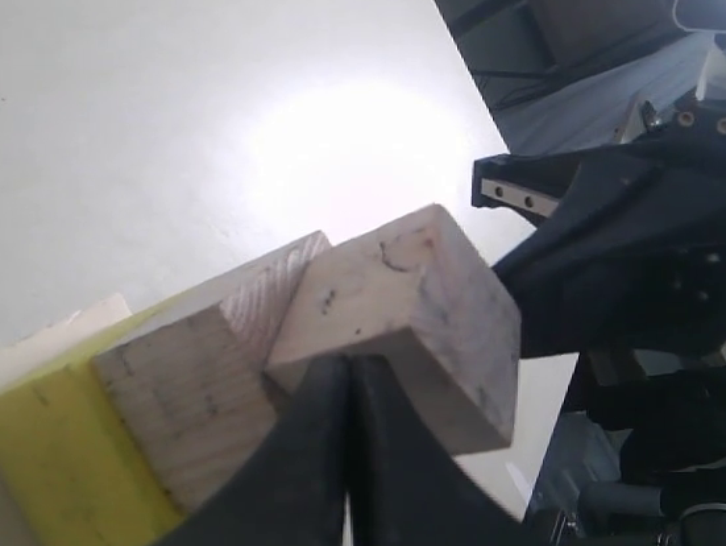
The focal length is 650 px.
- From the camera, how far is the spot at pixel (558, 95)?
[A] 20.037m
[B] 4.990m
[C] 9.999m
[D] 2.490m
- [D]
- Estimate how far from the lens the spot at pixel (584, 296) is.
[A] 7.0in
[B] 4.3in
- [A]
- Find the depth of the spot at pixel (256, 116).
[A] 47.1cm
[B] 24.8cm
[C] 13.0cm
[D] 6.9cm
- [A]
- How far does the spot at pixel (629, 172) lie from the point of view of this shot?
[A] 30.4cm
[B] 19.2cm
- [B]
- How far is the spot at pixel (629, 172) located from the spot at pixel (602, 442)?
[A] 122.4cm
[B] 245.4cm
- [B]
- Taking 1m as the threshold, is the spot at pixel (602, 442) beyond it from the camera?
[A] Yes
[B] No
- [A]
